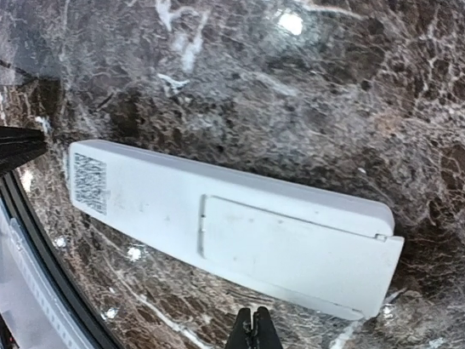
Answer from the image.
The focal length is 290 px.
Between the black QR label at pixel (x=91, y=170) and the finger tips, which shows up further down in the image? the finger tips
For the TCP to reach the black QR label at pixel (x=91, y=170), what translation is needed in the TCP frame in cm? 7.5 cm left, 3.5 cm up, 4.8 cm forward
